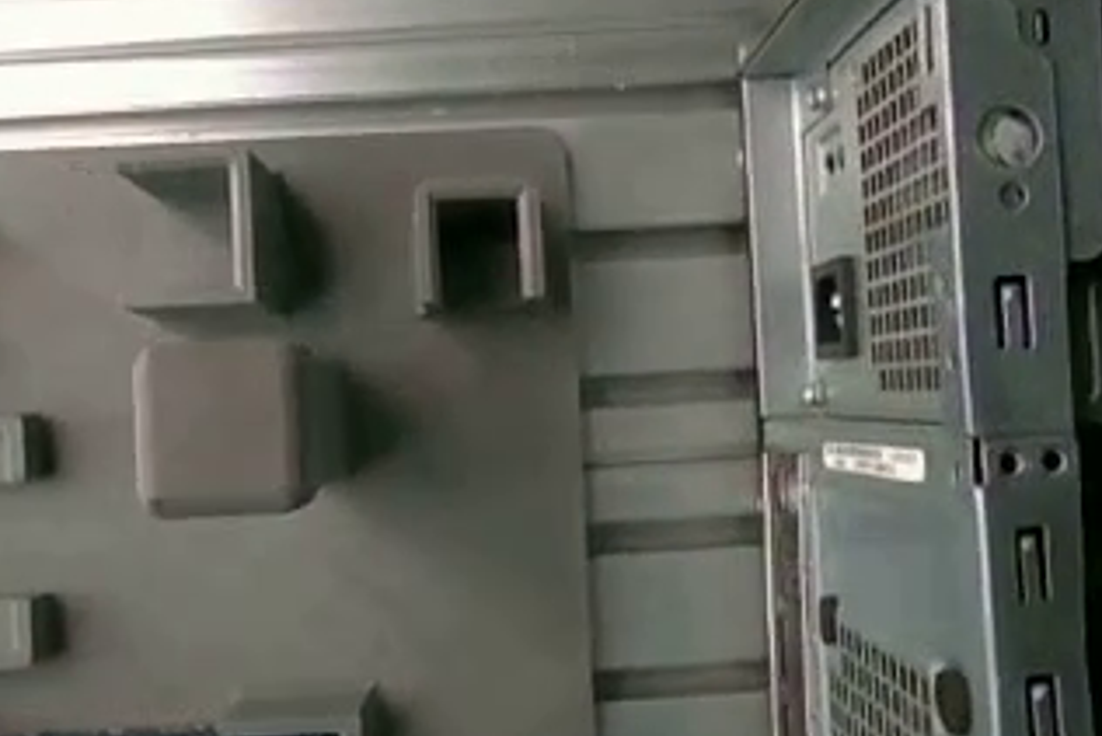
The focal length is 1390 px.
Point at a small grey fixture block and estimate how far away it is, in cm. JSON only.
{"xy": [238, 413], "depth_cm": 23.0}
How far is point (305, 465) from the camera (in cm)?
23.3
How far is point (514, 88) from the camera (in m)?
0.378
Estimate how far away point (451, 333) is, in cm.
37.0
